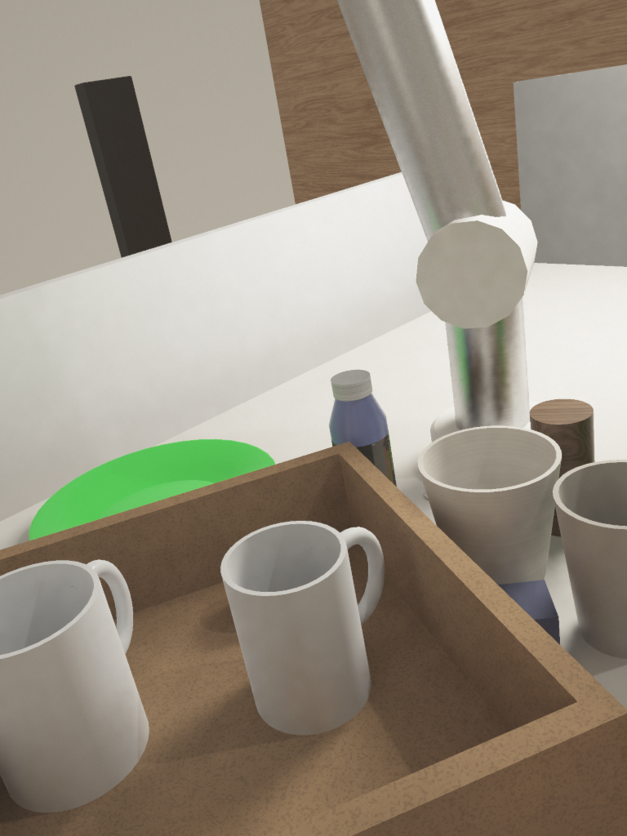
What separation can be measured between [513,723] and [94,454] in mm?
603

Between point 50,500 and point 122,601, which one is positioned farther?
point 50,500

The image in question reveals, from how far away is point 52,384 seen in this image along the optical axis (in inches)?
31.85

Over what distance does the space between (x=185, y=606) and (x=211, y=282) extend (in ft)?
1.617

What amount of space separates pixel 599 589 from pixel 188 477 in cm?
41.2

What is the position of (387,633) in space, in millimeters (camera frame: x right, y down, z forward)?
(46, 134, 470)

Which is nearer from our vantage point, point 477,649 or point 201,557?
point 477,649

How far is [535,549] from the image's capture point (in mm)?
471

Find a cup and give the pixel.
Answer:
(499, 515)

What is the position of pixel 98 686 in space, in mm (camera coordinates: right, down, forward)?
(-108, 135, 381)

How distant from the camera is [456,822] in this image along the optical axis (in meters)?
0.285

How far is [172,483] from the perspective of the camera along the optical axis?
0.710m

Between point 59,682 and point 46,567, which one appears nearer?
point 59,682

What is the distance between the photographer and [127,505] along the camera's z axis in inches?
26.96

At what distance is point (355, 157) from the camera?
189.88 inches

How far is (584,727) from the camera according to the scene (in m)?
0.293

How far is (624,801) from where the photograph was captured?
0.315 m

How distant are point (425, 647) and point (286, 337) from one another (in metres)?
0.628
